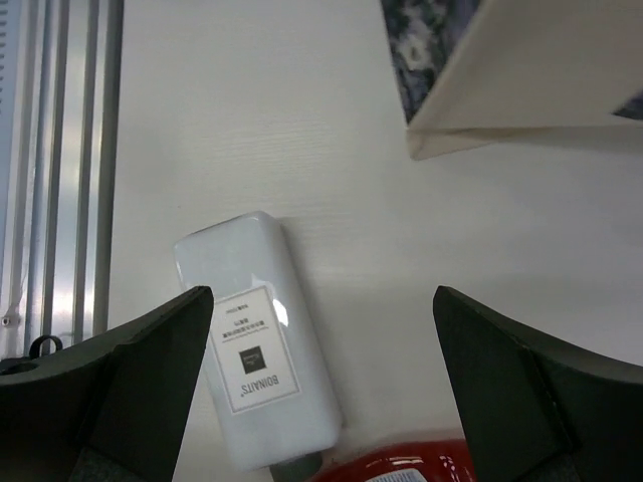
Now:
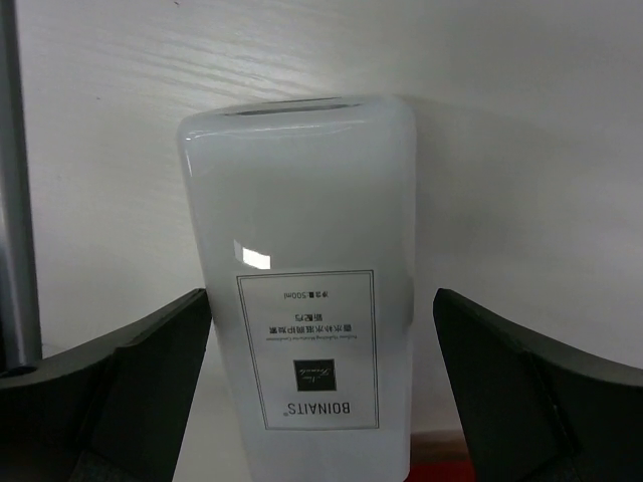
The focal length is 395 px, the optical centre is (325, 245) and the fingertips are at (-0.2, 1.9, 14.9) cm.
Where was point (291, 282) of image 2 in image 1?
[229, 303]
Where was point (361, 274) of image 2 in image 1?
[260, 289]
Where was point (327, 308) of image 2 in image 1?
[249, 314]
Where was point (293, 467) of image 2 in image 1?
[255, 441]
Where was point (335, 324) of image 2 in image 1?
[255, 322]
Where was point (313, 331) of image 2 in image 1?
[245, 330]
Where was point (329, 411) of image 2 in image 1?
[266, 385]
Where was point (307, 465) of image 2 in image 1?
[264, 437]
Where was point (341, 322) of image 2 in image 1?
[257, 320]
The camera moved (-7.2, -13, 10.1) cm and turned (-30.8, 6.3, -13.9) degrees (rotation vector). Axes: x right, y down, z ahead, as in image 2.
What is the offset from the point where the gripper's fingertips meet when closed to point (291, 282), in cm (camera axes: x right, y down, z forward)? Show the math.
In image 1: (229, 303)
Lens distortion: small
Corrected for the turn = (229, 303) rotated by (30.8, -6.3, 13.9) degrees = (186, 46)
Shift in y = 46 - 282 = -236 px
Pixels from centre = 46 - 245 = -199 px
Depth = (focal length · move down - pixels from centre · move ahead) / shift = (395 · (-13) - (-199) · 10.1) / (-236) = (-5135 - (-2009.9)) / (-236) = -3125.1 / (-236) = 13.2 cm
Right of the camera = (x - centre x) · depth / focal length = (291 - 325) · 13.2 / 395 = -1.1 cm
Down from the camera = (y - centre y) · depth / focal length = (282 - 245) · 13.2 / 395 = 1.2 cm
From the fingertips = (right, down, depth) - fingertips = (-1.1, 1.2, 13.2) - (-0.2, 1.9, 14.9) = (-0.9, -0.7, -1.7) cm
Between the fingers? maybe
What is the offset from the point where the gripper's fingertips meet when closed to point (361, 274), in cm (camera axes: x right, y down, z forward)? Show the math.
In image 1: (260, 289)
Lens distortion: small
Corrected for the turn = (260, 289) rotated by (30.8, -6.3, 13.9) degrees = (223, 39)
Shift in y = 39 - 274 = -235 px
Pixels from centre = 39 - 245 = -206 px
Depth = (focal length · move down - pixels from centre · move ahead) / shift = (395 · (-13) - (-206) · 10.1) / (-235) = (-5135 - (-2080.6)) / (-235) = -3054.4 / (-235) = 13.0 cm
Right of the camera = (x - centre x) · depth / focal length = (361 - 325) · 13.0 / 395 = 1.2 cm
Down from the camera = (y - centre y) · depth / focal length = (274 - 245) · 13.0 / 395 = 1.0 cm
From the fingertips = (right, down, depth) - fingertips = (1.2, 1.0, 13.0) - (-0.2, 1.9, 14.9) = (1.4, -0.9, -1.9) cm
Between the fingers? no
